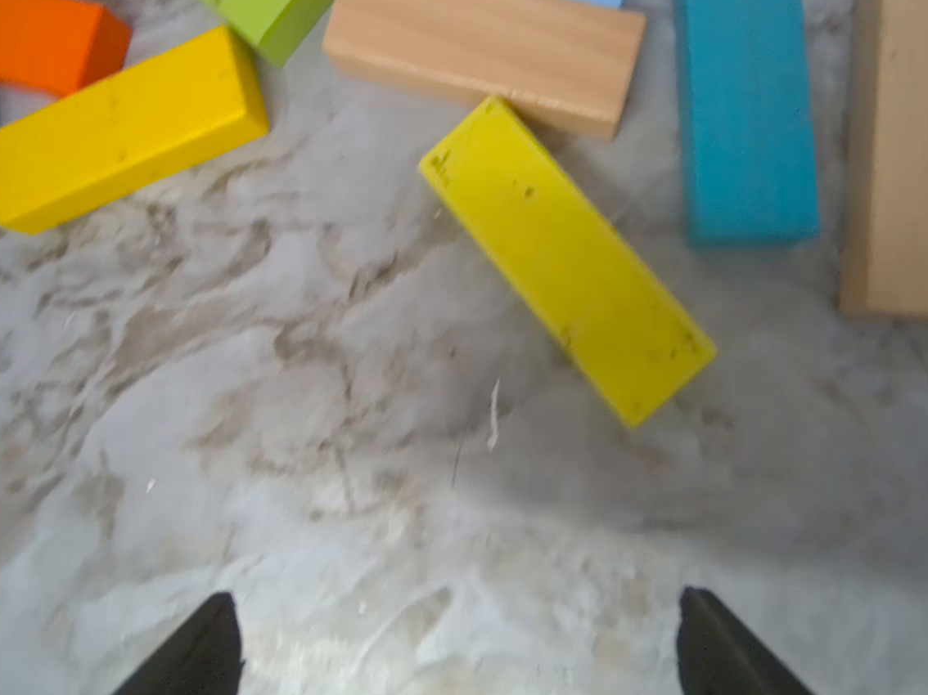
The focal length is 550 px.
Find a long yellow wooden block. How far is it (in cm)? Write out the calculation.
Pixel: (596, 295)
Opposite edges: (452, 133), (676, 391)
Span in the image = √((676 − 452)² + (391 − 133)²) = 342 px
True span ≈ 8.8 cm
Distance = focal length × true span / span in the image = 550 × 8.8 / 342 = 14.2 cm
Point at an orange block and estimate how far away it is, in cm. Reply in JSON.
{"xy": [1, 33], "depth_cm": 18.2}
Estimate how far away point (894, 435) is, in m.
0.14
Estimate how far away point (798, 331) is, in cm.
14.9
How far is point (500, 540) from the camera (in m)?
0.15
